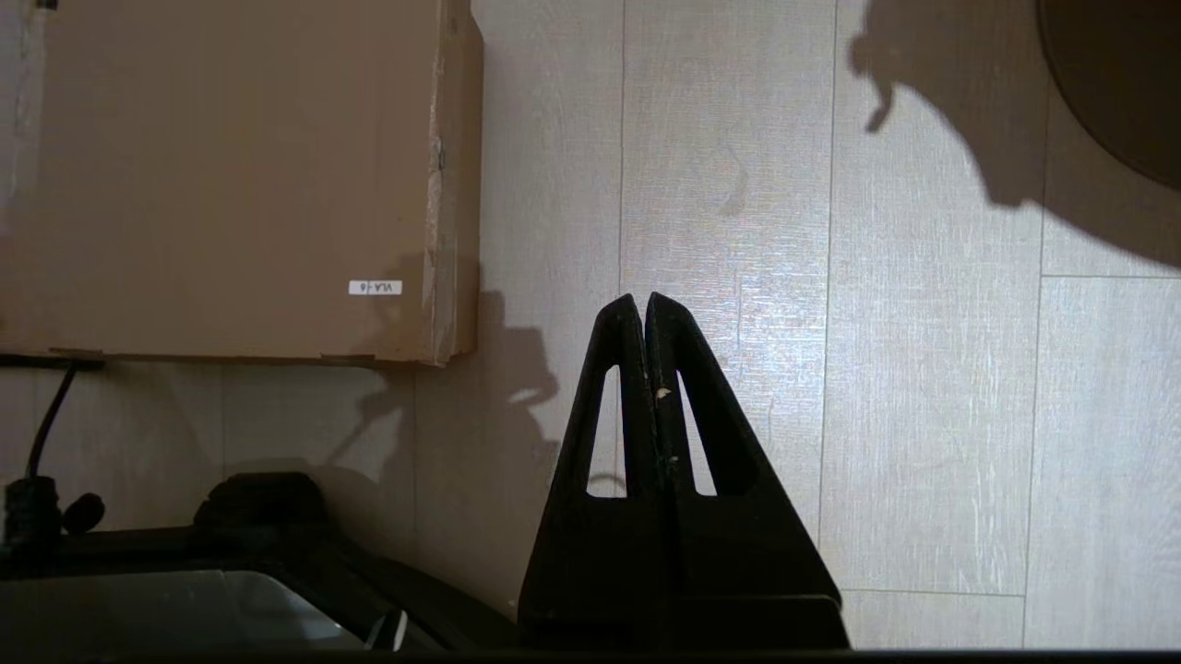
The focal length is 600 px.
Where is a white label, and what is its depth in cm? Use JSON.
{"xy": [387, 287], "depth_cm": 45.1}
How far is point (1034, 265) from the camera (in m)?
0.583
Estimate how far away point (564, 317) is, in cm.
60.2
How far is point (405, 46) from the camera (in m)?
0.456
